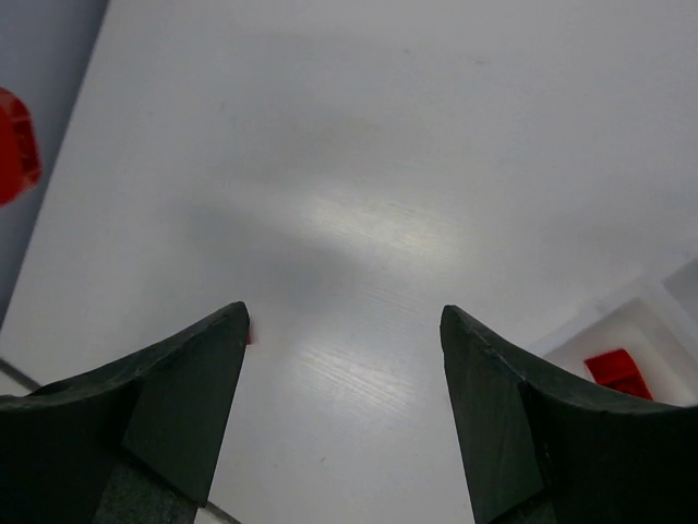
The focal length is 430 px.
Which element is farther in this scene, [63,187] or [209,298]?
[63,187]

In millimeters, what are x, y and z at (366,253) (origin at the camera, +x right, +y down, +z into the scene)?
(9, -6, 449)

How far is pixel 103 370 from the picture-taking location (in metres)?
0.086

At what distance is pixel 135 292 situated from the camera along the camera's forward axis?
1.827 ft

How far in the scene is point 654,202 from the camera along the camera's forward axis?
0.361 meters

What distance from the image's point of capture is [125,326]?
0.557 meters

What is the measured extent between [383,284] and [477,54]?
25.2 centimetres

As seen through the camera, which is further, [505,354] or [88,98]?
[88,98]

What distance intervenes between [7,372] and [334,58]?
0.647m

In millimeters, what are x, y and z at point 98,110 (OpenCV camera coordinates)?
(-380, -218, 621)

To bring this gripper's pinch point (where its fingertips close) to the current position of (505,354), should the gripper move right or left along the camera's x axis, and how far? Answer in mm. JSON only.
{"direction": "right", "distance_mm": 39}

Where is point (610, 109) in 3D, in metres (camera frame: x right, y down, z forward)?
(0.227, -0.135, 0.381)

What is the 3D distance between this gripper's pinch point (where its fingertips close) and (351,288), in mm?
302

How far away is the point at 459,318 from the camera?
12.5cm

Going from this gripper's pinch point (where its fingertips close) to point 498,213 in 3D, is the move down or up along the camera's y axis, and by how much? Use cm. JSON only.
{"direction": "up", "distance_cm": 6.3}

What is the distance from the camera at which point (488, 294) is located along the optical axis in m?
0.402

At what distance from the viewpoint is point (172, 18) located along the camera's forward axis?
589mm

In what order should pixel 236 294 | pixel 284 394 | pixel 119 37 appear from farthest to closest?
pixel 119 37 → pixel 236 294 → pixel 284 394

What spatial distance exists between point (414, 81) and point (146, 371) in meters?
0.435

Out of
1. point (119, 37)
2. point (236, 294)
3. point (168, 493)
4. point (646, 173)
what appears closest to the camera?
point (168, 493)

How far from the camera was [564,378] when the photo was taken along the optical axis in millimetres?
83

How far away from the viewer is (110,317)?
0.568 m

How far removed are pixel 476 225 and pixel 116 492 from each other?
0.381 metres

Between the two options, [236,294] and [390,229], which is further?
[236,294]

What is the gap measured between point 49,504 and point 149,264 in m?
0.544

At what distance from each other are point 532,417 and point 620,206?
0.368 m

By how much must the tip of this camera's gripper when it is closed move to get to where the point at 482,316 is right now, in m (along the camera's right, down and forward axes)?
(0.122, 0.034, 0.253)
